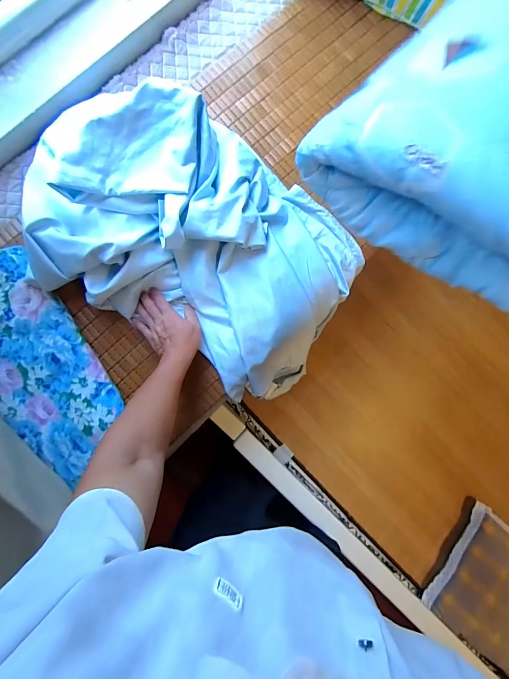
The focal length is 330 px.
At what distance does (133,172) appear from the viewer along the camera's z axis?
2.016 feet

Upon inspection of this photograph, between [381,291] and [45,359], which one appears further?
[381,291]

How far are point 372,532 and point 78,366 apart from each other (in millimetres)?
971

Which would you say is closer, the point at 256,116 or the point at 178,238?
the point at 178,238

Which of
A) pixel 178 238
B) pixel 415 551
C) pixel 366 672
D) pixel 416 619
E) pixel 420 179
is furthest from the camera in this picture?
pixel 415 551

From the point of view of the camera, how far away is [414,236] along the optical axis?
12.81 inches

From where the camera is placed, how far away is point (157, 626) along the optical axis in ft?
0.752

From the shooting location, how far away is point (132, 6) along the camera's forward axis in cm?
75.7

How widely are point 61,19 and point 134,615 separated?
3.479 feet

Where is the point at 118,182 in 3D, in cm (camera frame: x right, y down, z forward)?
(-25.8, -30.1, 61.3)

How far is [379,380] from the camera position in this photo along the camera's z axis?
42.82 inches

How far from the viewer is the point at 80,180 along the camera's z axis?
1.872 feet

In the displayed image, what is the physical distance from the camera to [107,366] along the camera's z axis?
2.265 feet

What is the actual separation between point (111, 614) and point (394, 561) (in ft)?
3.472

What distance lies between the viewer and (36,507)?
60.0cm

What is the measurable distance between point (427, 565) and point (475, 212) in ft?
3.665

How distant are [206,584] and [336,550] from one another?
0.700 metres

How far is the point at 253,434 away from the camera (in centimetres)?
96.4

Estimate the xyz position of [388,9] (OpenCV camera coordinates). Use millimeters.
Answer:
(314, -774, 711)

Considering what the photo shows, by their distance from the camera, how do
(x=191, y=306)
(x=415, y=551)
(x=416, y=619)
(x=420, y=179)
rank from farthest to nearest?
1. (x=415, y=551)
2. (x=416, y=619)
3. (x=191, y=306)
4. (x=420, y=179)

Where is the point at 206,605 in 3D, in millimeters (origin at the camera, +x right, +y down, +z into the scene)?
(-34, 188, 249)

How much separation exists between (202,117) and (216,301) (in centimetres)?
35.2

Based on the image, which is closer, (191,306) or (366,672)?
(366,672)
